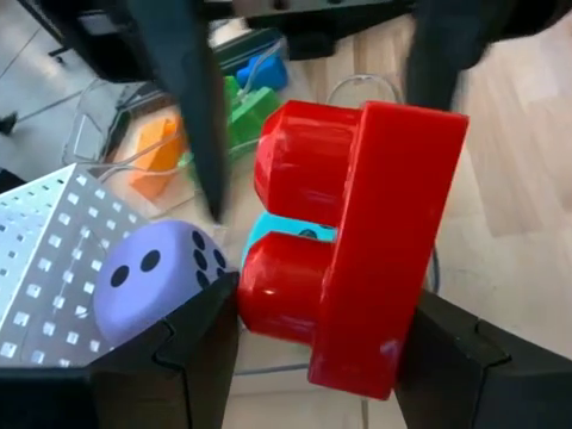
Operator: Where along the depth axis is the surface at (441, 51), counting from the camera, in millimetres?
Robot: Around 108 millimetres.
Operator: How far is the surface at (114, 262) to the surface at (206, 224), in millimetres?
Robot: ~120 millimetres
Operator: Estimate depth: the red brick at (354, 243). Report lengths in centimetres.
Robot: Roughly 7.6 centimetres from the viewpoint.
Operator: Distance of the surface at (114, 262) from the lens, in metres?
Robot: I'd estimate 0.279 metres.
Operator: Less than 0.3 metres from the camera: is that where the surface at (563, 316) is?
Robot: Yes.
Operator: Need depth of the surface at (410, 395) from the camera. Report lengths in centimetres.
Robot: It's roughly 8.2 centimetres from the lens.
